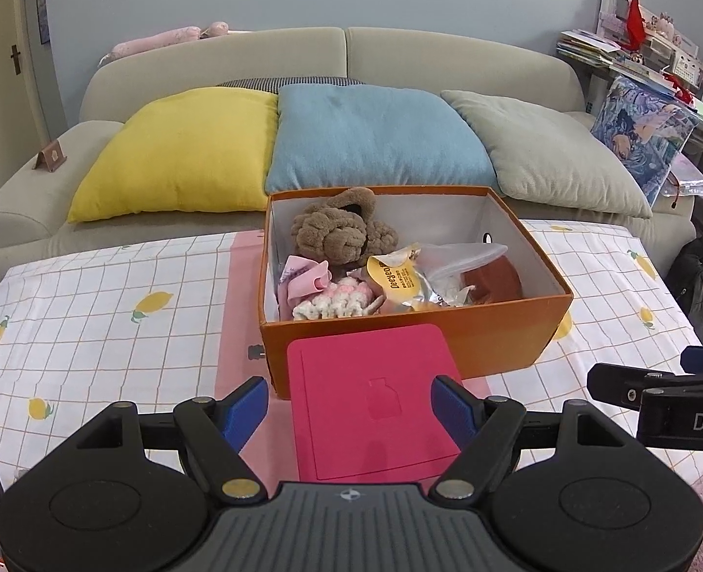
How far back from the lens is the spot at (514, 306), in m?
0.29
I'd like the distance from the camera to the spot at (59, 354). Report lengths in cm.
36
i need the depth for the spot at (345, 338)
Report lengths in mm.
260
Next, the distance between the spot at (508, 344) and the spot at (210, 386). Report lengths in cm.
31
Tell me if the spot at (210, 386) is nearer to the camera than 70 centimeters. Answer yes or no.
Yes.
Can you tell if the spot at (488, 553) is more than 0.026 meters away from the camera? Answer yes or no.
Yes.
